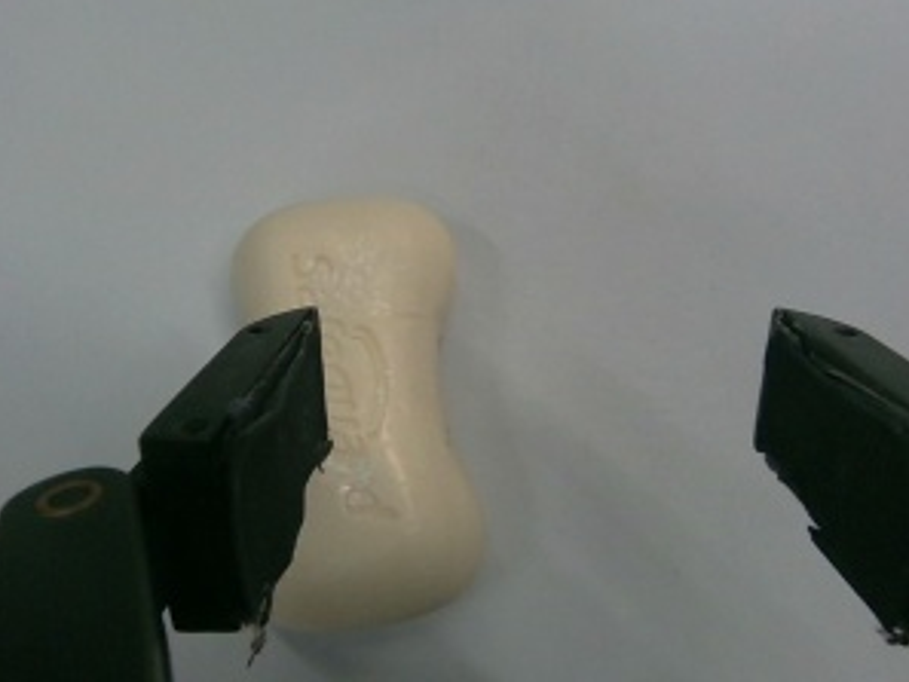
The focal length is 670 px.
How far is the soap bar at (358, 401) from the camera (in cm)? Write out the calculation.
Physical size ≈ 8.9 cm
Edge pixels: (336, 200), (383, 622)
Size in pixels = √((383 − 336)² + (622 − 200)²) = 425 px
Distance from the camera = focal length × physical size / size in pixels = 670 × 8.9 / 425 = 14.0 cm
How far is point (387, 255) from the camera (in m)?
0.142
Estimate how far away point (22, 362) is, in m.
0.163
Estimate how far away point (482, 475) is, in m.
0.160
